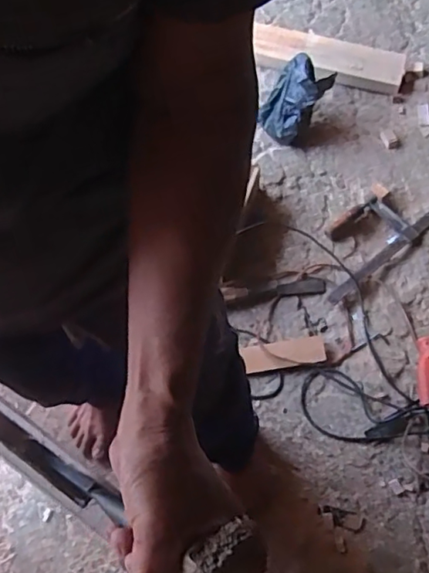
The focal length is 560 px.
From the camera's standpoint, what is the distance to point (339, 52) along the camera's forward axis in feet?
4.94

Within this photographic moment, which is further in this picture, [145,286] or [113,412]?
[113,412]

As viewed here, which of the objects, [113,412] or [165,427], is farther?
[113,412]

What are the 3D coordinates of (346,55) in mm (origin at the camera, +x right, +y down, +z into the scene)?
(367, -633, 1501)

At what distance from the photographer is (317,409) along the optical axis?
118.7 centimetres

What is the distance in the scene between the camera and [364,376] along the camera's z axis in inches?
47.56

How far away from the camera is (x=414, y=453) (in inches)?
44.40

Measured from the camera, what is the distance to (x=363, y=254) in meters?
1.34

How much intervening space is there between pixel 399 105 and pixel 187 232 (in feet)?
4.41

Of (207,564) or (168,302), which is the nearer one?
(207,564)

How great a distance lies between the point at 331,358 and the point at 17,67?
3.594ft

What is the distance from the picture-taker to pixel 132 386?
0.37 meters

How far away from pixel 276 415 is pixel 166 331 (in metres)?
0.87

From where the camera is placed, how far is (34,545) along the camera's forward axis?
43.28 inches

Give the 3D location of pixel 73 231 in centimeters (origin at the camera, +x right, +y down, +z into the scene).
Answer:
(-9.5, -3.8, 38.4)

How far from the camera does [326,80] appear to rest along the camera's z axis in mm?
1402

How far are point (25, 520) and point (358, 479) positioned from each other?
0.67 metres

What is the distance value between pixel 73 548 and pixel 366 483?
1.946 ft

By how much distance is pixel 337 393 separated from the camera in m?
1.20

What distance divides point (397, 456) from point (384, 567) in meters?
0.21

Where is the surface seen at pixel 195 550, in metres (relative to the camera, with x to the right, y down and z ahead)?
(-0.010, 0.154, 0.327)

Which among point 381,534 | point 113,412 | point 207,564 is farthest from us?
point 113,412

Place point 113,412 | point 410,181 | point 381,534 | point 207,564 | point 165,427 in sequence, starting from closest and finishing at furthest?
1. point 207,564
2. point 165,427
3. point 381,534
4. point 113,412
5. point 410,181
